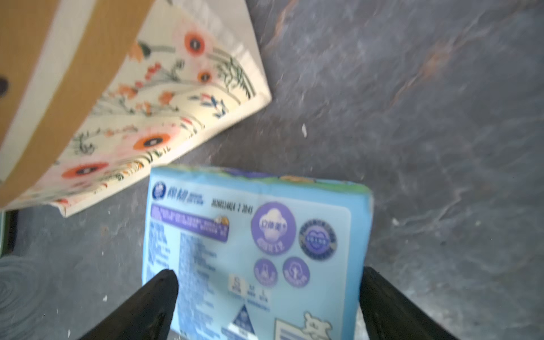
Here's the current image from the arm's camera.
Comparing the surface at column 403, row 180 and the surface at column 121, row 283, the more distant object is the surface at column 121, row 283.
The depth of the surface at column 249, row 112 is 16.1 cm.
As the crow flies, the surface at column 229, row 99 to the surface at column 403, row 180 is 14.1 cm.
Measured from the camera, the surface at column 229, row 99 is 16.5 cm away.
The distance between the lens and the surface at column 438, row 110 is 11.2 cm.
